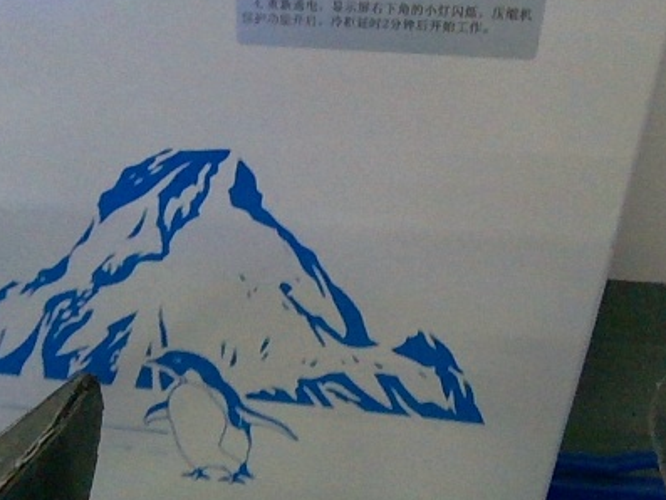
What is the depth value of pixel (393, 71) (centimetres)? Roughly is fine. About 23 cm from the camera.
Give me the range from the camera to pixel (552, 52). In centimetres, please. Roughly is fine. Looks like 22 cm.
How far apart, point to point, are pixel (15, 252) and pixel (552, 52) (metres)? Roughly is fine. About 0.22 m, straight-line.
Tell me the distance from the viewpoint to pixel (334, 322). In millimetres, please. 279 mm from the camera.
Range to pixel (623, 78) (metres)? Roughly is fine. Approximately 0.22 m.
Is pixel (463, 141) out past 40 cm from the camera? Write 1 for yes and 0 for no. 0
